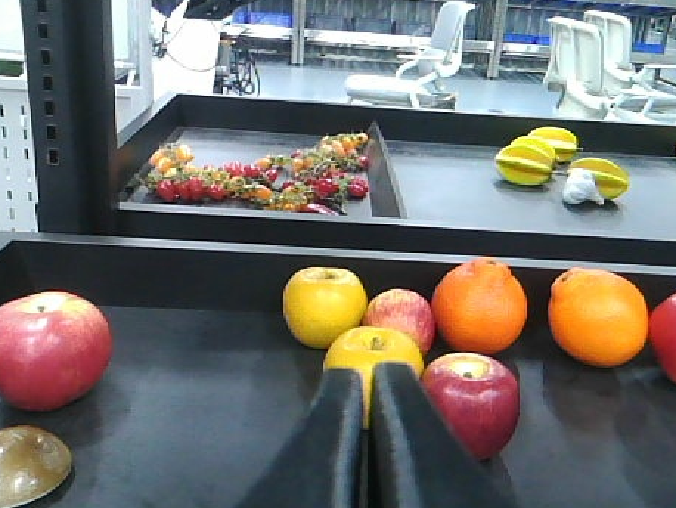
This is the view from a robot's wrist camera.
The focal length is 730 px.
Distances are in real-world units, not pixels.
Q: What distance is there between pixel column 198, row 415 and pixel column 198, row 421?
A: 0.9 centimeters.
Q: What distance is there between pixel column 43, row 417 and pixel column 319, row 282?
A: 25.9 centimeters.
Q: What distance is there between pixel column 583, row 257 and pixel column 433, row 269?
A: 23.1 centimeters.
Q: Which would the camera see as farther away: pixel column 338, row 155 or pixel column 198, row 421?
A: Pixel column 338, row 155.
